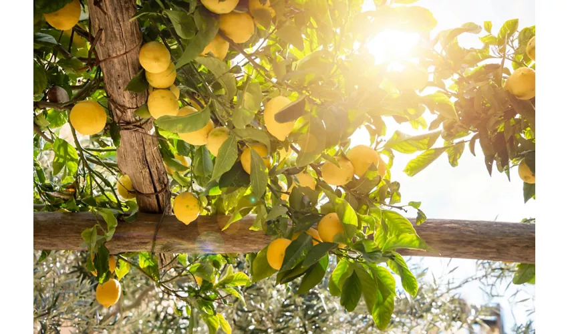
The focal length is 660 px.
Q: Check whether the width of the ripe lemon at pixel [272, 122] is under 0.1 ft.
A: No.
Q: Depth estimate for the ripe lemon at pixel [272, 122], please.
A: 3.8 ft.
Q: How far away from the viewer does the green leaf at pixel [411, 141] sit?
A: 4.5 ft.
